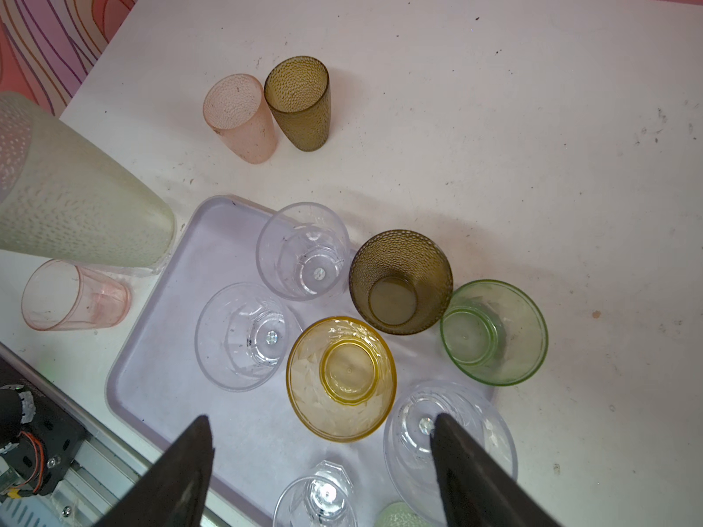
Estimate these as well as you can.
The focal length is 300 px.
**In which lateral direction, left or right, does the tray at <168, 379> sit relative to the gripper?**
left

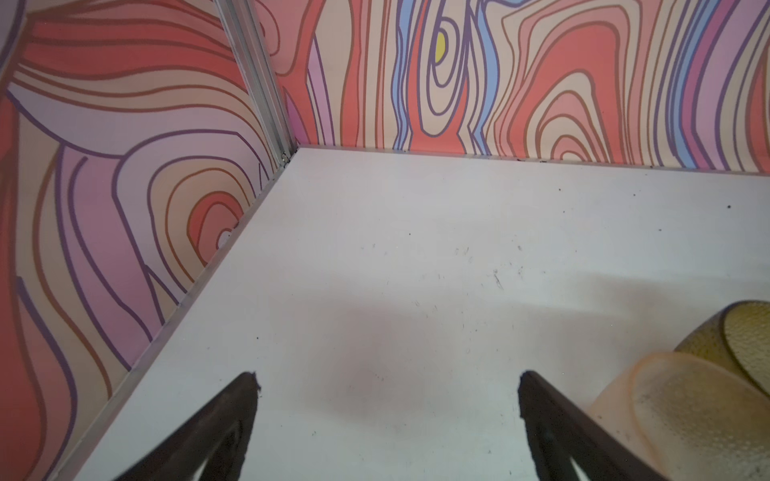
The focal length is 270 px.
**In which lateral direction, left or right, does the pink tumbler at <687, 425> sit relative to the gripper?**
right

